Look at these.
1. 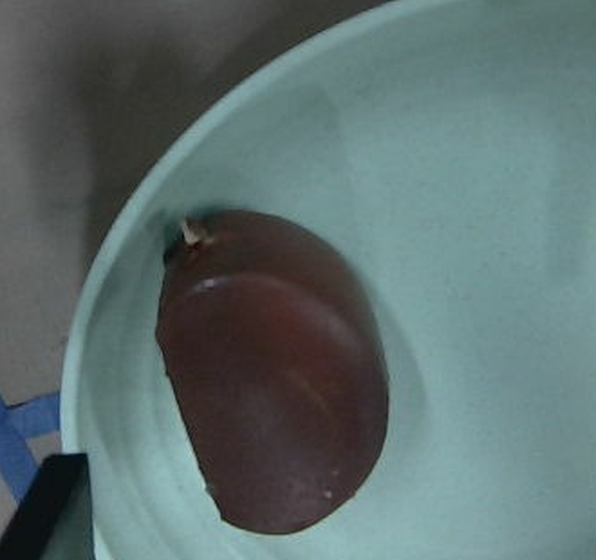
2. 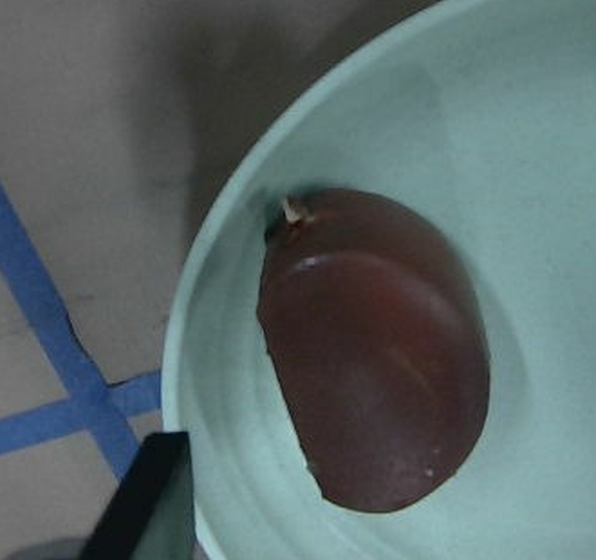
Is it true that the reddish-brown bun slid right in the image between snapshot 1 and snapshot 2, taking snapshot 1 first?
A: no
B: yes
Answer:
B
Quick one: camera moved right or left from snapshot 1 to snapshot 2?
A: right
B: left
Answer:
B
